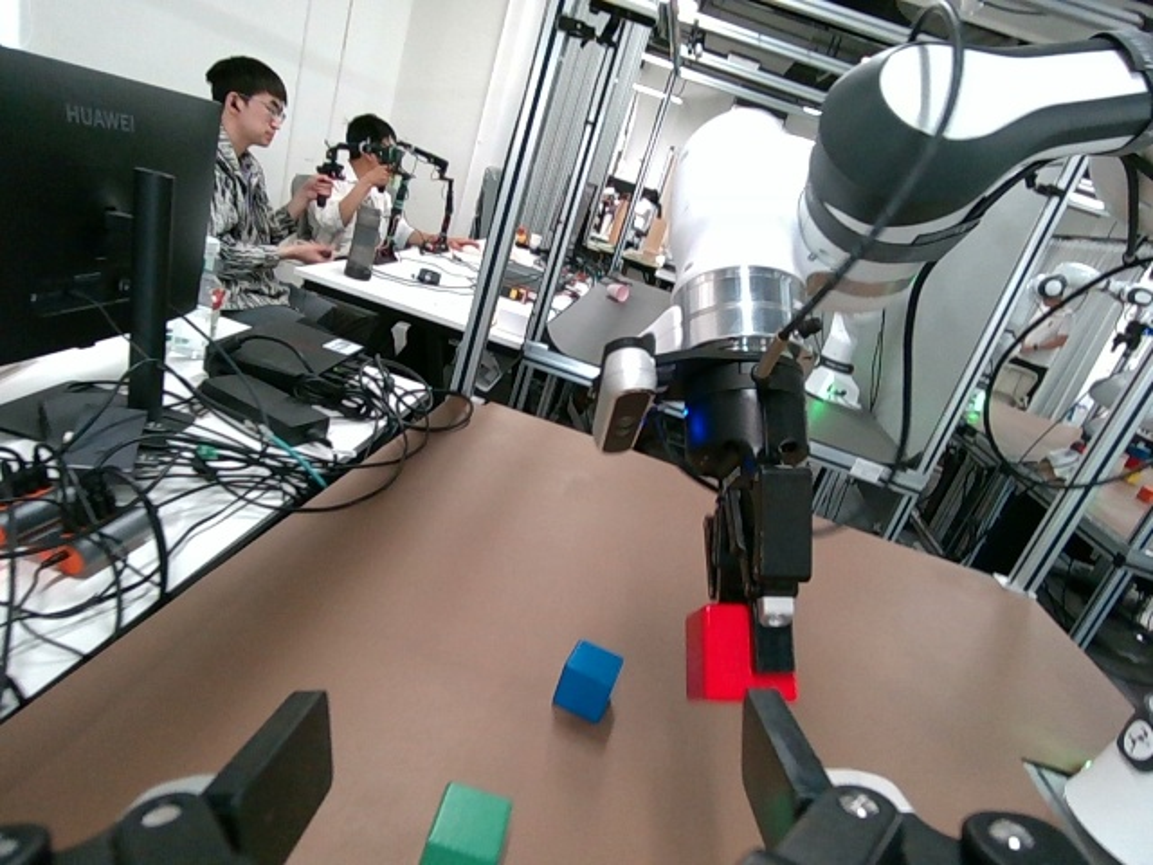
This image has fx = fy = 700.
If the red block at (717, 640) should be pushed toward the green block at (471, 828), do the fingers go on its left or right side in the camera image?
Right
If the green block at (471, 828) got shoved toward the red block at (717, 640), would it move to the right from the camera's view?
Yes
